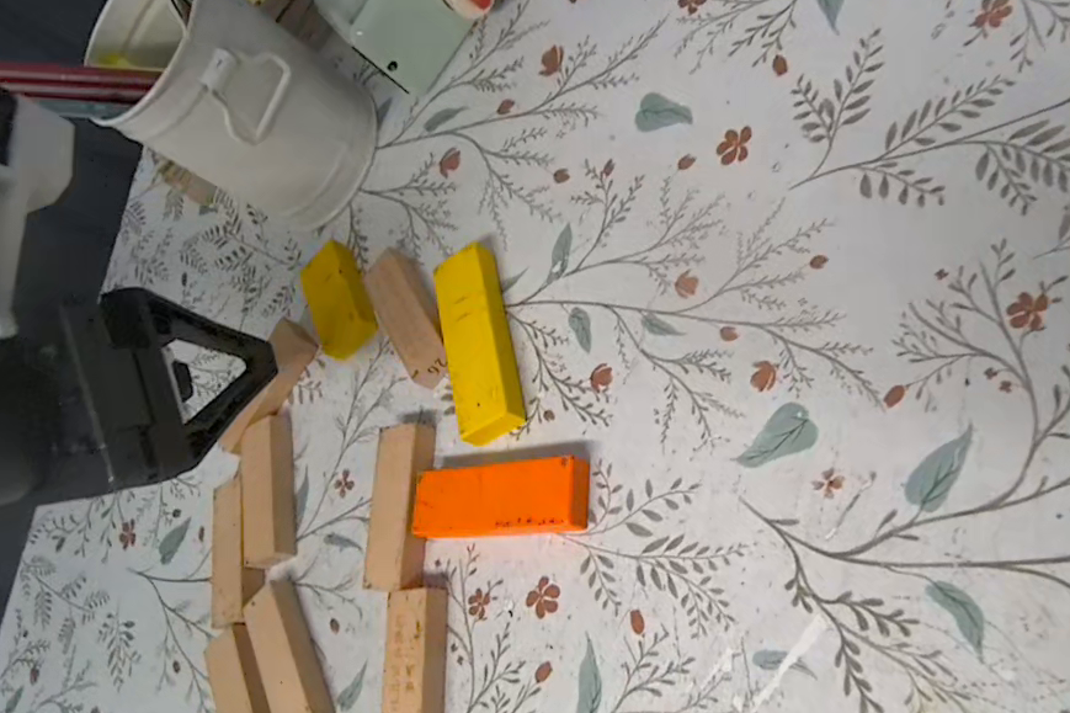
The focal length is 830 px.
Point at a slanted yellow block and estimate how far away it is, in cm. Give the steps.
Location: (488, 397)
Edges: (458, 252), (497, 439)
Apparent size = √((497 - 458)² + (439 - 252)²) = 191 px
Real size ≈ 9.4 cm
Depth = focal length · real size / apparent size = 830 · 9.4 / 191 = 40.8 cm
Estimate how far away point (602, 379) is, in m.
0.37
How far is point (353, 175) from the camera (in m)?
0.48
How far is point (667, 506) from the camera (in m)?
0.34
